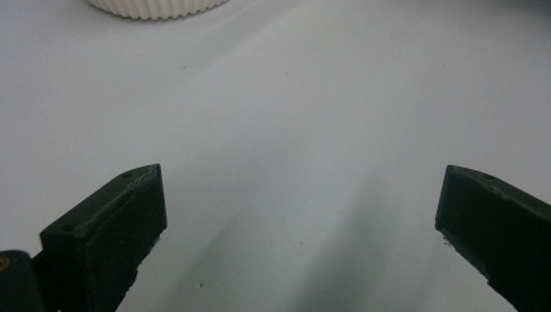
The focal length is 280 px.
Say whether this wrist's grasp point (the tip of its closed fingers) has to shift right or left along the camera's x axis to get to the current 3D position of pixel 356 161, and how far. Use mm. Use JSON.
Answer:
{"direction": "right", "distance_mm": 34}

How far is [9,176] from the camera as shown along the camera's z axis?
13.2 cm

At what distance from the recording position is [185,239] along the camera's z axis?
0.123 meters

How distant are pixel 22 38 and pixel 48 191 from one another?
0.416 ft

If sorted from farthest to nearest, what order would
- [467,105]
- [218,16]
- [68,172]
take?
[218,16] > [467,105] > [68,172]

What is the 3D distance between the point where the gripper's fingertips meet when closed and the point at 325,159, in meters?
0.043

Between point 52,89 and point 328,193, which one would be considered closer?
point 328,193

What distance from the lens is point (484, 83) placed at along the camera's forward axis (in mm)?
199

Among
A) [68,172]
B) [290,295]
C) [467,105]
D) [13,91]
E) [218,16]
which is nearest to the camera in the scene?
[290,295]

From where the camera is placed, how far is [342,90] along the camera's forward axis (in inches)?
7.22

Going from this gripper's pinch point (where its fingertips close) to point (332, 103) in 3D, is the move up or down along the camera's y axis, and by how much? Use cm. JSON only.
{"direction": "up", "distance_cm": 4.0}

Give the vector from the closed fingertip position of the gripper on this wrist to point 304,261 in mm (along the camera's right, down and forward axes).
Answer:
(3, 38, 8)

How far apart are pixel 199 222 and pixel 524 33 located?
1.002 feet

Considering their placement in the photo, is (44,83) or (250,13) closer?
(44,83)

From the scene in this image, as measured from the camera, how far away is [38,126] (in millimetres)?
148

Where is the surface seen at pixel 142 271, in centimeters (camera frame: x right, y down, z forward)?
(-5.4, 4.7, 11.4)

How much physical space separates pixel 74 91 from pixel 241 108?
0.320 feet

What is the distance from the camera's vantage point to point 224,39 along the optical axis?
7.95 inches

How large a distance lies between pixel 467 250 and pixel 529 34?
26.3cm

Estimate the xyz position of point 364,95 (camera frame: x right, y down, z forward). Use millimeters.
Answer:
(58, -39, 183)

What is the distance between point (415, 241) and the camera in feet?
0.431

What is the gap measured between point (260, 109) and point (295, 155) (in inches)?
1.46

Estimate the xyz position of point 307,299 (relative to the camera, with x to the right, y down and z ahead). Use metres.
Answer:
(0.013, 0.058, 0.114)

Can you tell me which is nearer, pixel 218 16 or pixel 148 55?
pixel 148 55

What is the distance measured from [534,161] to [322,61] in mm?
142

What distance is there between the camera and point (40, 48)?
18.1cm

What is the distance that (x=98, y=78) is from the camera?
0.171 meters
